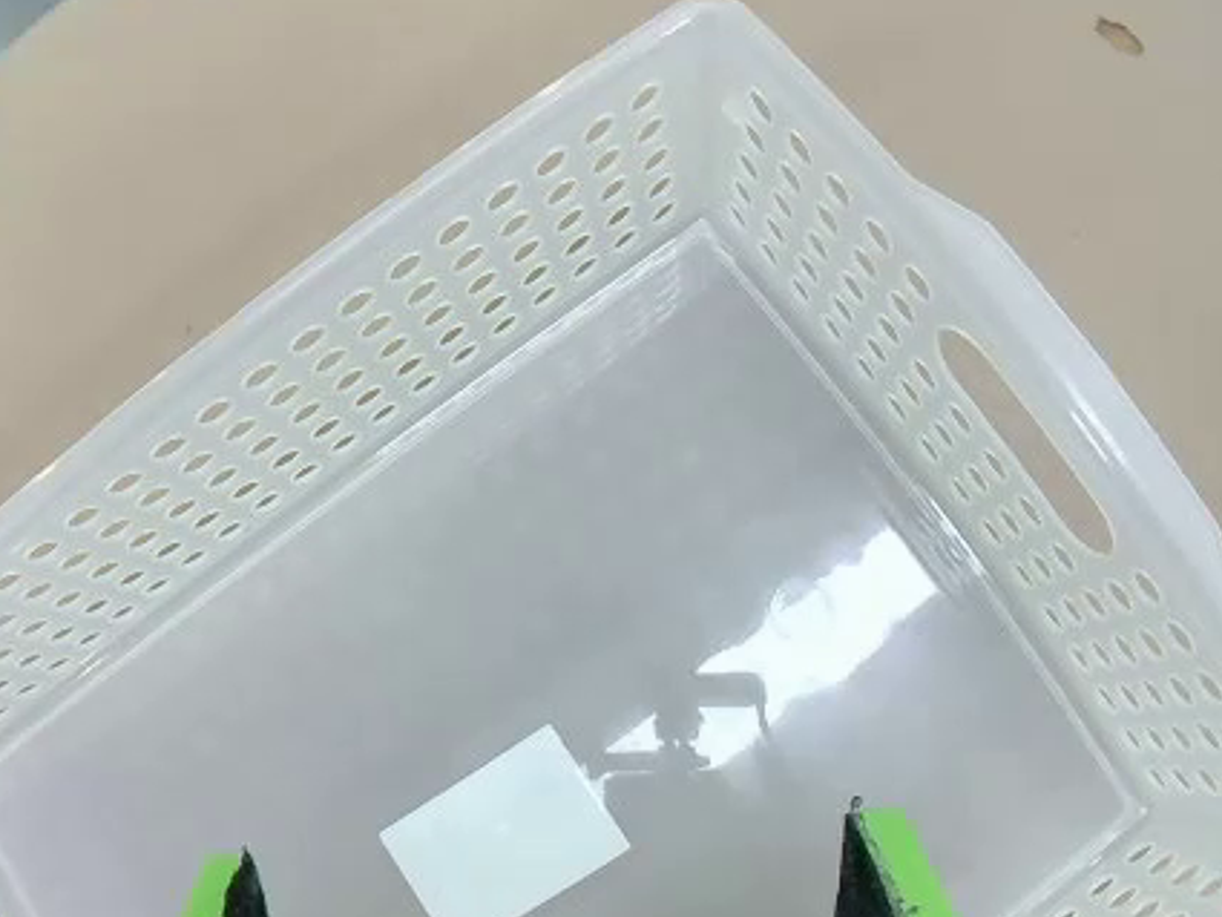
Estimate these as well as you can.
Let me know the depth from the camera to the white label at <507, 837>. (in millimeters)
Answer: 239 mm or so.
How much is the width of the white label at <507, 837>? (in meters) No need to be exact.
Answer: I'd say 0.04 m.
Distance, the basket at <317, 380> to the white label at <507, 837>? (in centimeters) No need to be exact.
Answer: Approximately 11 cm.
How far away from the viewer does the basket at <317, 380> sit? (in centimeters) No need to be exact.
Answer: The depth is 21 cm.
